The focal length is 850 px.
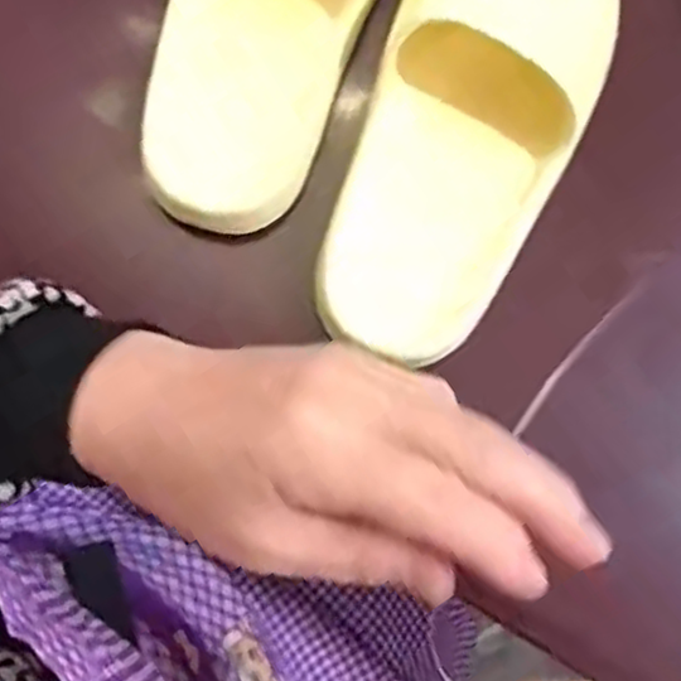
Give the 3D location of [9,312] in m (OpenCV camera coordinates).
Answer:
(-0.116, -0.011, 0.293)

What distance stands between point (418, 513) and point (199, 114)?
0.811 feet

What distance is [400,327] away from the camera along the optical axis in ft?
1.299

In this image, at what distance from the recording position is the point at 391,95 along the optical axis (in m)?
0.402

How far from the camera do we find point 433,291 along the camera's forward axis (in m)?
0.401

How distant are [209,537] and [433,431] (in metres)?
0.075

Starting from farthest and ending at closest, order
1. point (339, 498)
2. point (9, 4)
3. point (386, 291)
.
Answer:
1. point (9, 4)
2. point (386, 291)
3. point (339, 498)

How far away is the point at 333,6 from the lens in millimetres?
411

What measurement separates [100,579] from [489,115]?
312 millimetres

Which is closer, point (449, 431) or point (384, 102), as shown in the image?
point (449, 431)

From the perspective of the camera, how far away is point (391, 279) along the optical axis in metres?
0.398

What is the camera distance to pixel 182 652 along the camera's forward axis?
18.40 inches

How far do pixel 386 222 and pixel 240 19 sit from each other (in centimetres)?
12.0

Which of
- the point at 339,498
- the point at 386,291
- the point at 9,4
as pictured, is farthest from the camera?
the point at 9,4

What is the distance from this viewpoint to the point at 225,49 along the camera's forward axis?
0.401 metres

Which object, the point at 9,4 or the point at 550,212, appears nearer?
the point at 550,212

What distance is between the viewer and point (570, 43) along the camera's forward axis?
1.391 ft

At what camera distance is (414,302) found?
400 millimetres

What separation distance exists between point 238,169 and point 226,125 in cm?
2.2

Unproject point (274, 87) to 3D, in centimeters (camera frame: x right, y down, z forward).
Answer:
(-3.2, -12.3, 40.5)

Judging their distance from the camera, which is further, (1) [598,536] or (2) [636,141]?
(2) [636,141]

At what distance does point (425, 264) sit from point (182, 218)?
0.118 meters

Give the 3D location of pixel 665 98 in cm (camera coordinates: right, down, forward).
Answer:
(16.4, -12.3, 43.4)
